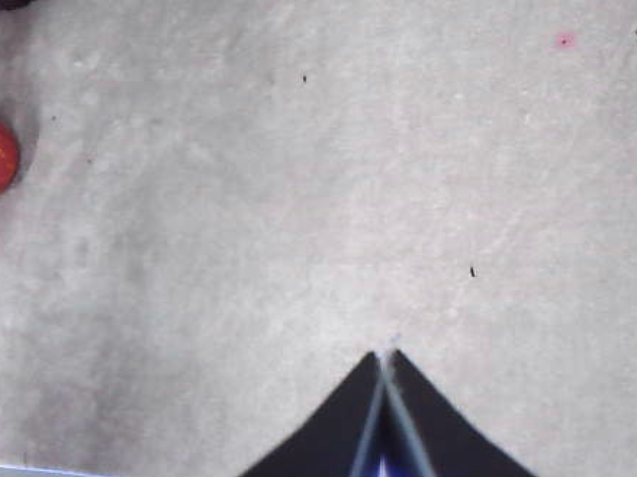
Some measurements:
**Question:** Can you tell how far the spot at pixel (436,155) is from the camera (mm)?
**Answer:** 369 mm.

**Question:** Of the spot at pixel (80,328) and the spot at pixel (617,213), which has the smaller depth?
**Answer:** Going with the spot at pixel (617,213).

**Question:** What's the difference between how far the spot at pixel (10,358) is and how far the spot at pixel (317,213) is from the camera (mm)?
**Answer:** That's about 109 mm.

**Question:** Which has the lower depth value, the spot at pixel (446,283) or the spot at pixel (35,215)?
**Answer:** the spot at pixel (446,283)

**Question:** Estimate the real-world distance between the spot at pixel (446,283) and the spot at pixel (617,213). Report lengths in mm.
**Answer:** About 97 mm.

